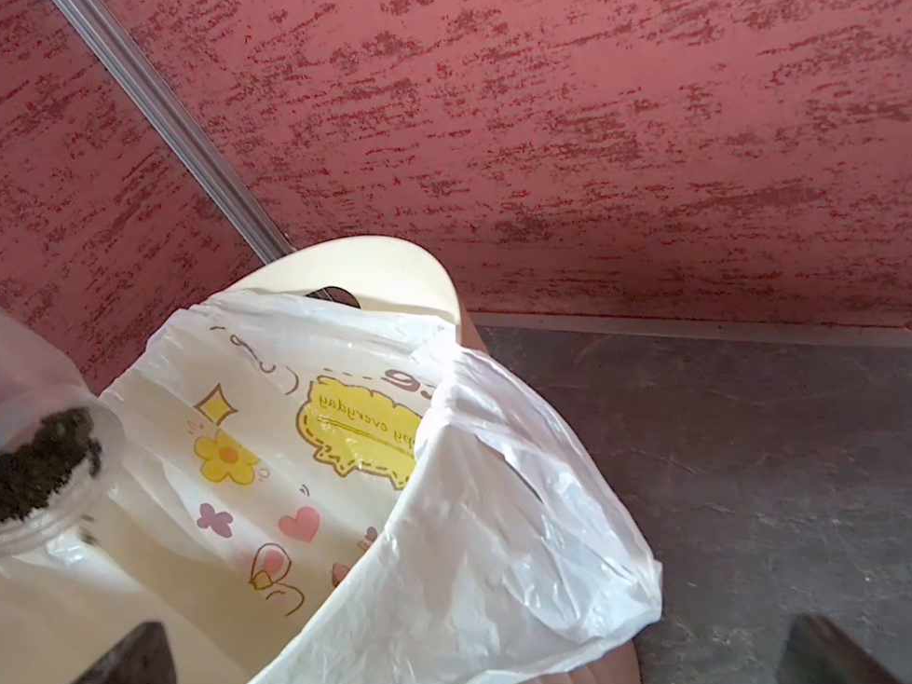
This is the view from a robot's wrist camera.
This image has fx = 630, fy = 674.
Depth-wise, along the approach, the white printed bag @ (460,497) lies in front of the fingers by 9.6 cm.
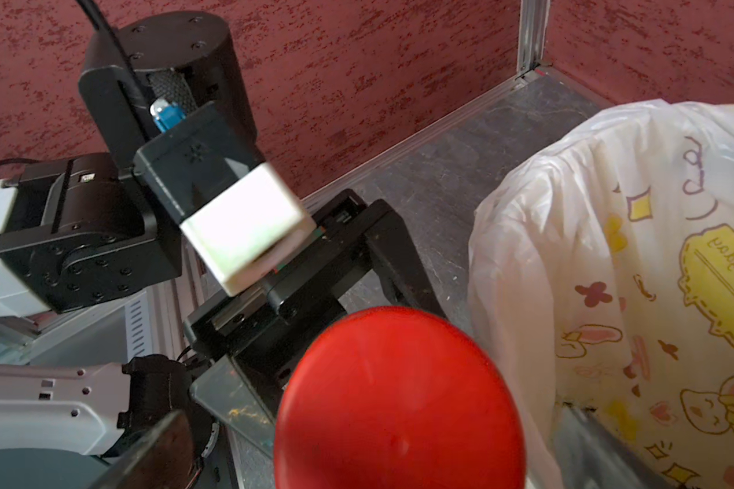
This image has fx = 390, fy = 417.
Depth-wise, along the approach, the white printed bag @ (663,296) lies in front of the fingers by 16.1 cm.
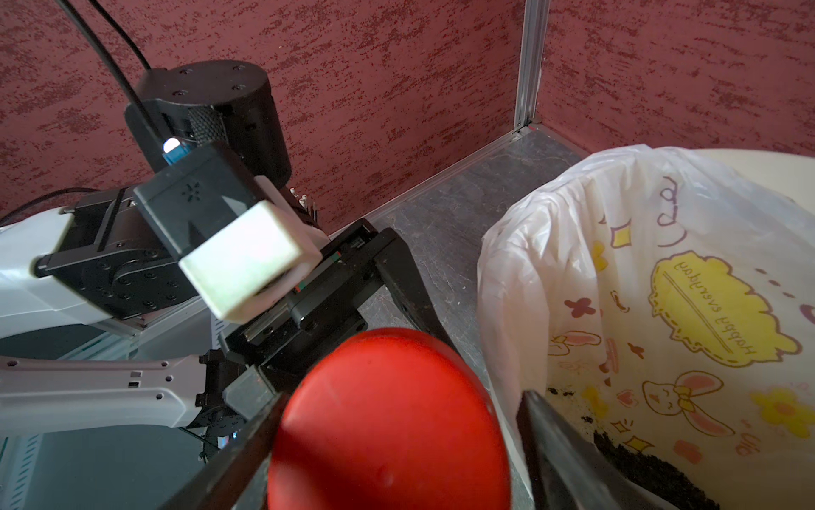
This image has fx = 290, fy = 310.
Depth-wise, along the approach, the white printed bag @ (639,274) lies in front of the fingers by 14.1 cm.
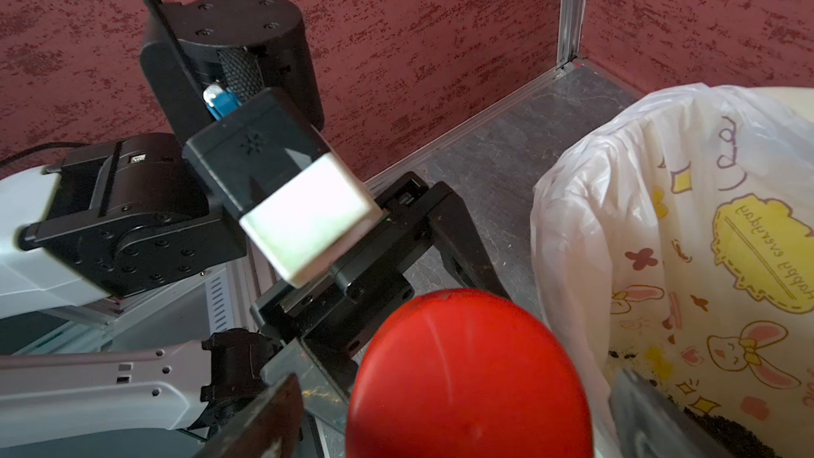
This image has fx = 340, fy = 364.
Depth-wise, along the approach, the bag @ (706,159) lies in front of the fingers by 17.1 cm.
